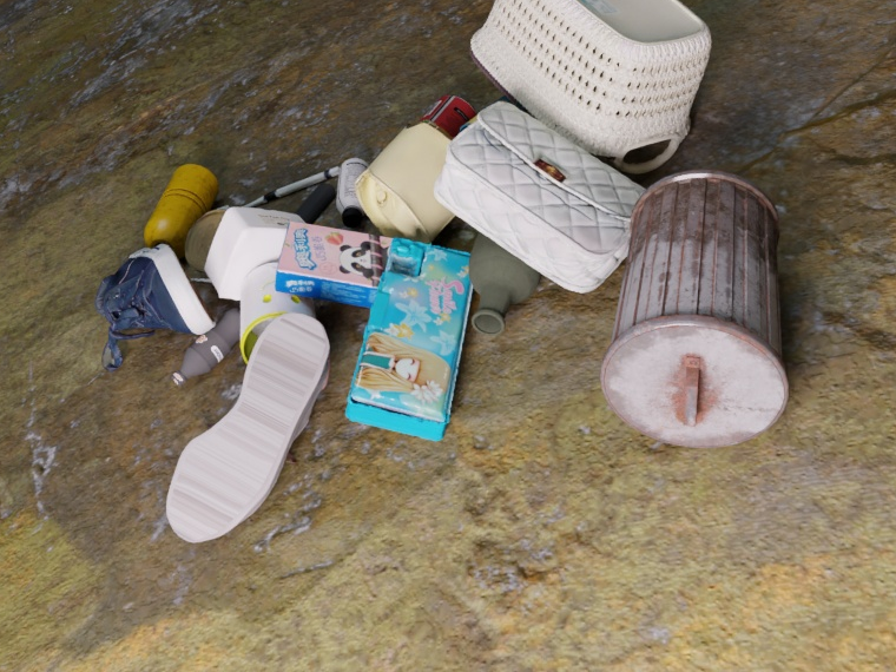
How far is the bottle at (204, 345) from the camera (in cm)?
122.1
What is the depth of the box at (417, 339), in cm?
103.7
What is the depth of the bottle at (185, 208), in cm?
148.0
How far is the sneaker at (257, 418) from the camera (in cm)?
104.0
